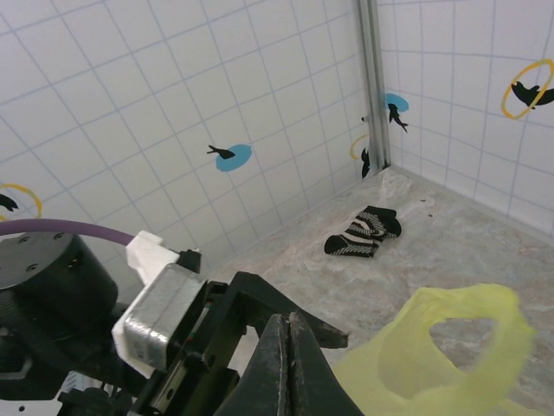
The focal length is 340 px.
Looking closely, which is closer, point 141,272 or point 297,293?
point 141,272

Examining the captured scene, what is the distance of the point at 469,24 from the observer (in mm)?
550

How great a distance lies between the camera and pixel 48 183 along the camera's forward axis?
0.571 meters

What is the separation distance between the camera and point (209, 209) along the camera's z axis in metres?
0.746

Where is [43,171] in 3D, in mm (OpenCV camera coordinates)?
(-396, -62, 560)

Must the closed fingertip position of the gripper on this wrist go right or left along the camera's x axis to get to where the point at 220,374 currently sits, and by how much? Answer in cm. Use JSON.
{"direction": "left", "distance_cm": 4.2}

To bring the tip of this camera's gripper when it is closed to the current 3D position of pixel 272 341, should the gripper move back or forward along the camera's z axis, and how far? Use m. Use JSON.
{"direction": "back", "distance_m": 0.020}

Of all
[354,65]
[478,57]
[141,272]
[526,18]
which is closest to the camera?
[141,272]

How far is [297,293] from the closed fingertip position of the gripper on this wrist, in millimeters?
558

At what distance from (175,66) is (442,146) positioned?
565 mm

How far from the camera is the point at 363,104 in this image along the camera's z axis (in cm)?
82.7

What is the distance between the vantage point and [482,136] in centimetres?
63.4

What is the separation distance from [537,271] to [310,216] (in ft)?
1.450

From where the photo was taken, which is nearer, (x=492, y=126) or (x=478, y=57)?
(x=478, y=57)

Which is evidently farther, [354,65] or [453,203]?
[354,65]

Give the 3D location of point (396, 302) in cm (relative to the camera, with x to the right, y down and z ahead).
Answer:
(19.6, 15.7, 56.7)

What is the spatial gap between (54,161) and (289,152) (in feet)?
1.514

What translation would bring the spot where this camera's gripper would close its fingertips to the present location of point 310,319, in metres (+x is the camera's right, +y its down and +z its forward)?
(0.018, 0.039, 0.132)

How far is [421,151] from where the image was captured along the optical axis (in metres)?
0.796

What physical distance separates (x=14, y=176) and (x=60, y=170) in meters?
0.064

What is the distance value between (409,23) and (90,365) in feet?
2.396

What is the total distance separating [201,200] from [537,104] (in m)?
0.623

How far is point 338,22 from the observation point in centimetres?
70.1

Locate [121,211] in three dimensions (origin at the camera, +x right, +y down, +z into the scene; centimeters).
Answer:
(-30.7, 0.5, 65.3)

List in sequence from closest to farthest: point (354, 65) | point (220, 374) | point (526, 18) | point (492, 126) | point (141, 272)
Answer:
point (141, 272) → point (220, 374) → point (526, 18) → point (492, 126) → point (354, 65)

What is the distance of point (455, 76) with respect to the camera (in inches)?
24.35

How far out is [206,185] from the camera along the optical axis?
71.8cm
